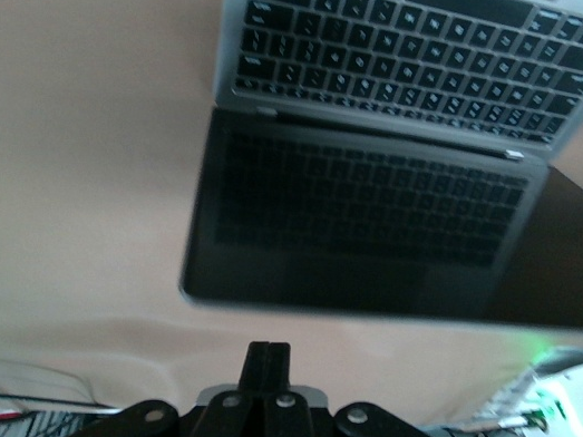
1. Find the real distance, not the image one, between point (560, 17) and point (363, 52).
~14.0 cm
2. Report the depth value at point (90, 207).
It's 38.5 cm away.
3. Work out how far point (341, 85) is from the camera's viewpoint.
I'd say 31.7 cm.
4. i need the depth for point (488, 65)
31.5 cm.
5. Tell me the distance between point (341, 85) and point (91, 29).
It comes to 17.6 cm.
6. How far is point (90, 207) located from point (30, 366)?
Close to 29.3 cm.
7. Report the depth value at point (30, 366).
Estimated at 54.6 cm.
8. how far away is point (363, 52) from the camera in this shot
About 30.2 cm from the camera.
